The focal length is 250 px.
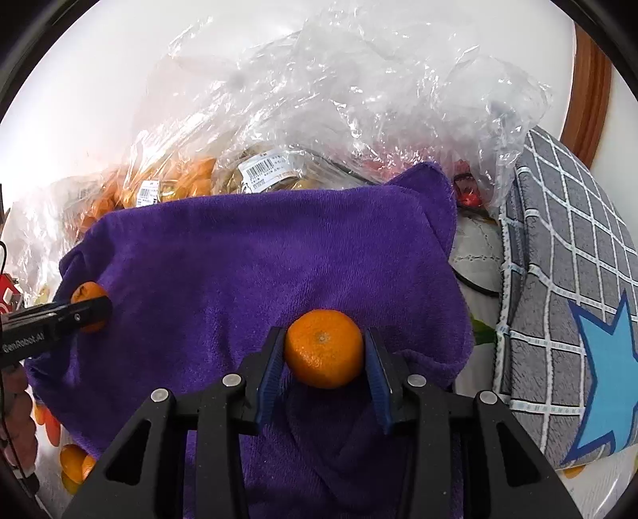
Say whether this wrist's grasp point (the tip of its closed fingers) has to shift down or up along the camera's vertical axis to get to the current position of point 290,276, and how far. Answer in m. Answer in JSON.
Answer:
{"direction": "up", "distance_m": 0.032}

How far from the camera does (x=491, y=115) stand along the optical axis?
114 millimetres

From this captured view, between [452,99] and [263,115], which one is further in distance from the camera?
[263,115]

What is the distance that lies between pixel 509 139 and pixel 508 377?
0.497 ft

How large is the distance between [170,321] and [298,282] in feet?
0.323

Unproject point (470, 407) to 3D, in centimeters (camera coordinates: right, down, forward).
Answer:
(5.1, 4.7, 6.5)

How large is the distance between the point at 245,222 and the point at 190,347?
0.104 m

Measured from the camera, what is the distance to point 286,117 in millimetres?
199

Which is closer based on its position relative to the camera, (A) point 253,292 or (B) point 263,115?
(A) point 253,292

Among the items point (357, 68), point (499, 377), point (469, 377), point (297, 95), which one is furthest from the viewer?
point (297, 95)

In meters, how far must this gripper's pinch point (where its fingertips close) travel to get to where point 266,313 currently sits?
0.043

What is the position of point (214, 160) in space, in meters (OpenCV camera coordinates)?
(-0.123, -0.124, 0.236)

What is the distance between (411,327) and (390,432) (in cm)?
6.5

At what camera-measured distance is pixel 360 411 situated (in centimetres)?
10.8

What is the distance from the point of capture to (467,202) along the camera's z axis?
195 millimetres

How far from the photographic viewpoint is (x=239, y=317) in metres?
0.148

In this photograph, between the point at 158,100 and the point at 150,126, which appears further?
the point at 150,126

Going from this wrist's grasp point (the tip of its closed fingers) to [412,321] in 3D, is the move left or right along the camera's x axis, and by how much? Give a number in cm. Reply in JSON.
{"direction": "right", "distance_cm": 4.6}

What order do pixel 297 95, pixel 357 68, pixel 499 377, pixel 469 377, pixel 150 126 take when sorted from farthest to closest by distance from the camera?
pixel 150 126 > pixel 297 95 > pixel 357 68 > pixel 469 377 > pixel 499 377

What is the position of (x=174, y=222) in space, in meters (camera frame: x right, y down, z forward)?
(-0.136, -0.044, 0.191)

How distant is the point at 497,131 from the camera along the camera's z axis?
0.117 meters

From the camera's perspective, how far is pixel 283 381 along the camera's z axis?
4.70 inches

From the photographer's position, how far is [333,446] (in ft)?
0.322

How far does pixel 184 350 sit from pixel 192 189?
0.540 ft

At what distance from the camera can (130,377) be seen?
12.1 centimetres

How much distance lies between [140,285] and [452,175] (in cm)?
28.7

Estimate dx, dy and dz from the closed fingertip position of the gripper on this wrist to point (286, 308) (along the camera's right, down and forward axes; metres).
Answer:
(-0.024, -0.014, 0.021)
